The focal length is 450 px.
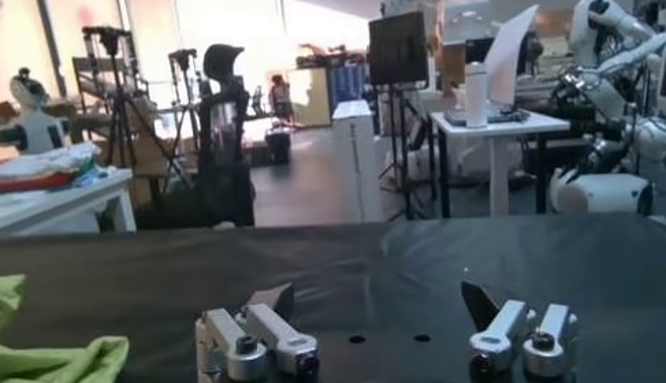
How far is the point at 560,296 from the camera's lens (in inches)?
16.21

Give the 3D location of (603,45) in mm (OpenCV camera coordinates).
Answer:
(1573, -845, 2500)

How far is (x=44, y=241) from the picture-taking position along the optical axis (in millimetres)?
747

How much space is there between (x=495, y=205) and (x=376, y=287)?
3.781ft

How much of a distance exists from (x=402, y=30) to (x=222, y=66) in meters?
0.872

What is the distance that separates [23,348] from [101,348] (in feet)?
0.386

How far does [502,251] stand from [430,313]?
160 mm

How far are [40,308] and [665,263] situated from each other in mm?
676

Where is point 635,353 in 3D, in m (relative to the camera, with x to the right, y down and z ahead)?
(0.227, 0.122, 0.324)

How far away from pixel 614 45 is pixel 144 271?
9.227 feet

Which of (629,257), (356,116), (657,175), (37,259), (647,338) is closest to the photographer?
(647,338)

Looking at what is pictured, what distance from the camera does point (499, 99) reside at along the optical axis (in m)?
2.149

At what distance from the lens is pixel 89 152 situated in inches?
49.75

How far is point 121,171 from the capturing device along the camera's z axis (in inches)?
53.72

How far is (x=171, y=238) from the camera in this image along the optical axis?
0.692 meters

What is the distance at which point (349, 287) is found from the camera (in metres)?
0.480

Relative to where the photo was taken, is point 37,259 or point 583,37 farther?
point 583,37

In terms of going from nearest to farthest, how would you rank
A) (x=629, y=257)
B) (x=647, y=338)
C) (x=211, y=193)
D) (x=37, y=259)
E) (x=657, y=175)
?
1. (x=647, y=338)
2. (x=629, y=257)
3. (x=37, y=259)
4. (x=211, y=193)
5. (x=657, y=175)

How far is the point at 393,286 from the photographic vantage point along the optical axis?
0.472 m

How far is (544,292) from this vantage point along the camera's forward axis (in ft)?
1.388

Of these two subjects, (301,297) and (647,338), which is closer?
(647,338)

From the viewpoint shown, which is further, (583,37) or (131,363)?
(583,37)

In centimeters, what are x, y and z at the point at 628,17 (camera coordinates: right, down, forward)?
(157.3, -92.7, 228.0)
